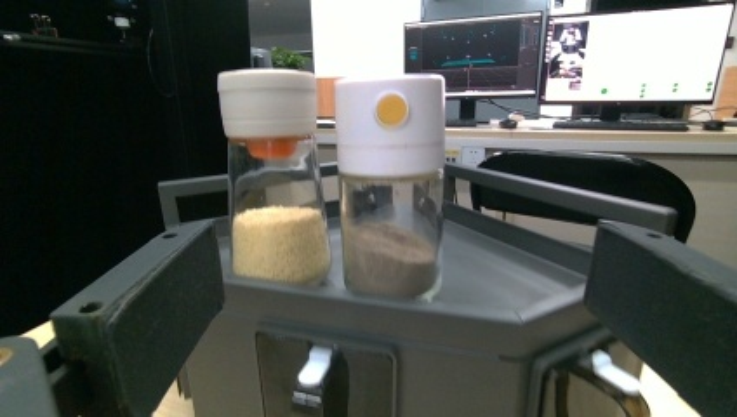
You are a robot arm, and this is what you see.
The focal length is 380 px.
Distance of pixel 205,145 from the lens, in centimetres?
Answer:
154.8 cm
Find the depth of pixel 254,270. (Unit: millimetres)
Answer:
212 mm
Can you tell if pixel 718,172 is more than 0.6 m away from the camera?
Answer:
yes
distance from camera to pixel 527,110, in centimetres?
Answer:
189.1 cm
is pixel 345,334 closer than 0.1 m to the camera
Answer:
no
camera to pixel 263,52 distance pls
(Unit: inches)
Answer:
85.1 in
